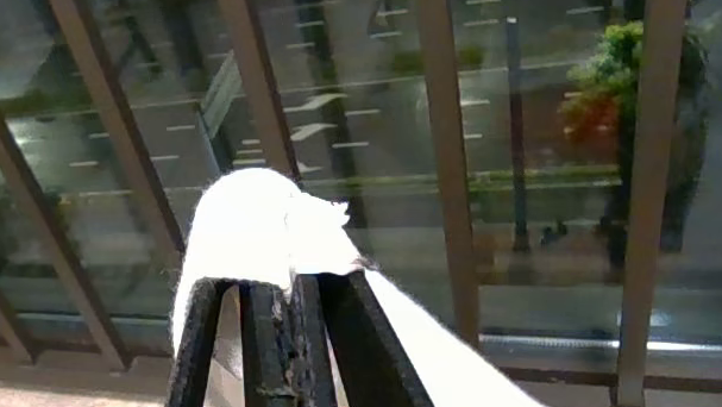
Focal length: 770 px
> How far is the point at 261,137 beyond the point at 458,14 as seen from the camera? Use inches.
3.2
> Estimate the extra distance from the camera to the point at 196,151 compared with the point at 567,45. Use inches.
4.2
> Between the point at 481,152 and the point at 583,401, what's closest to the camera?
point at 481,152
